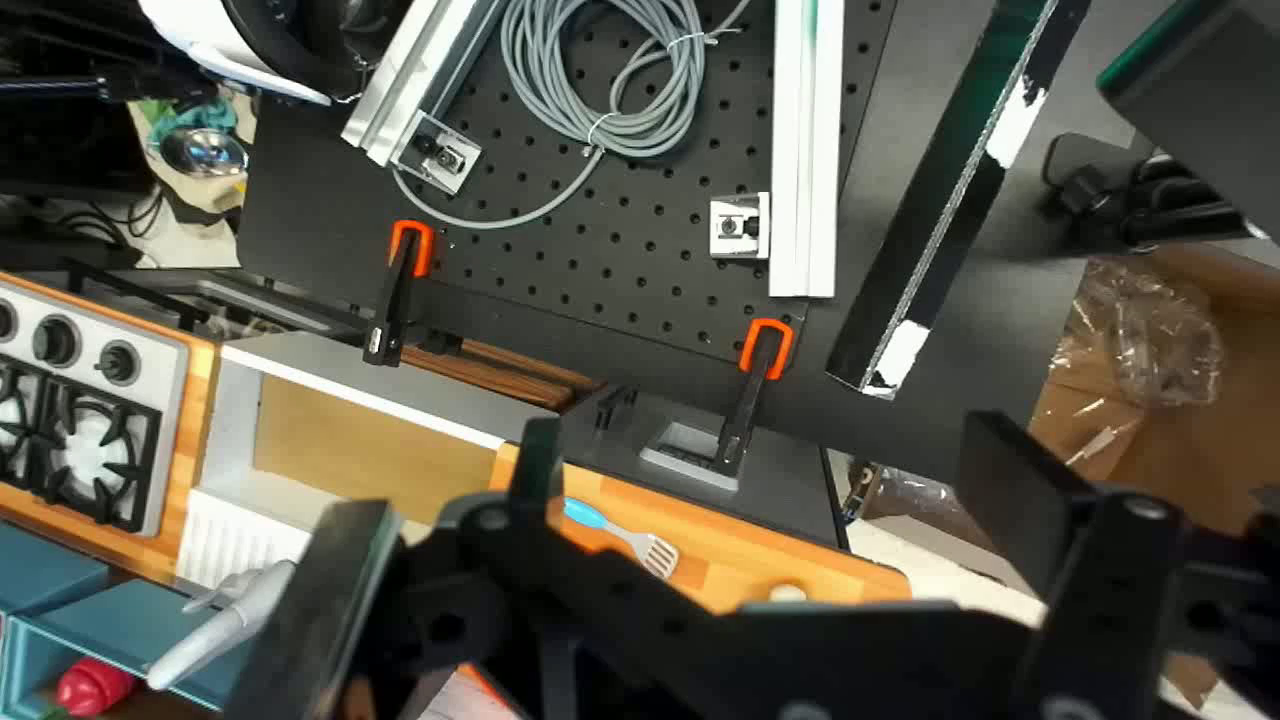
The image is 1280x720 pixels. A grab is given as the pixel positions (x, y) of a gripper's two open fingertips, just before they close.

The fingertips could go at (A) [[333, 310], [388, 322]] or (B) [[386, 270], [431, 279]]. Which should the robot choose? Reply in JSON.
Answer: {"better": "B", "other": "finger_hits_object"}

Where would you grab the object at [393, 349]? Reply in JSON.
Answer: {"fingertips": [[374, 296], [430, 310]]}

